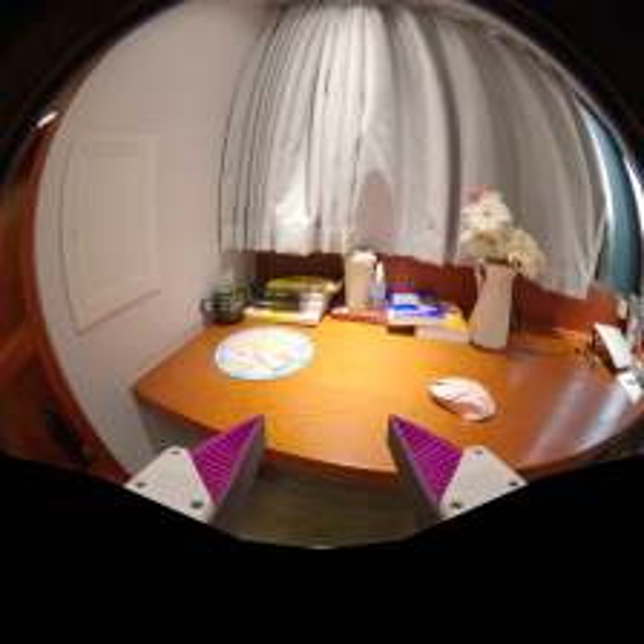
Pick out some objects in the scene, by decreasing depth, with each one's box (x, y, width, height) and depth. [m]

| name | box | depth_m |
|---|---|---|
| book | [244, 282, 84, 28] | 0.717 |
| book | [267, 276, 75, 17] | 0.703 |
| book | [244, 293, 87, 32] | 0.699 |
| book | [331, 305, 57, 20] | 0.685 |
| book | [388, 290, 58, 38] | 0.654 |
| clear plastic bottle | [368, 262, 17, 51] | 0.648 |
| dark green mug | [201, 285, 43, 40] | 0.630 |
| black cable | [512, 276, 57, 80] | 0.568 |
| book | [414, 299, 58, 43] | 0.565 |
| round blue placemat | [213, 328, 100, 52] | 0.538 |
| white flower vase | [469, 264, 49, 87] | 0.522 |
| pink cloth | [428, 377, 66, 43] | 0.344 |

